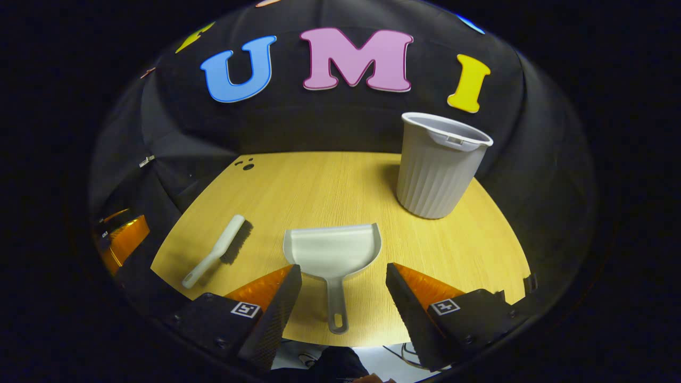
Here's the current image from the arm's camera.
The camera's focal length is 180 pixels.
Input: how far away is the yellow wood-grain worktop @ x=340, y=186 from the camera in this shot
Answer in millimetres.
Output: about 498 millimetres
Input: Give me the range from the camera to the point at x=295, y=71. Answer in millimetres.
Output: about 345 millimetres
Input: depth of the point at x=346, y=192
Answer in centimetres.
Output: about 48.2 centimetres
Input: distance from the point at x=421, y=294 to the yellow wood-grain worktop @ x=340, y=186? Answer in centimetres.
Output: about 42.9 centimetres
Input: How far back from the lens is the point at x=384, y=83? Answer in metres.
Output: about 0.392 metres
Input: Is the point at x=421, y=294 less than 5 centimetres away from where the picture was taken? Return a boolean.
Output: false
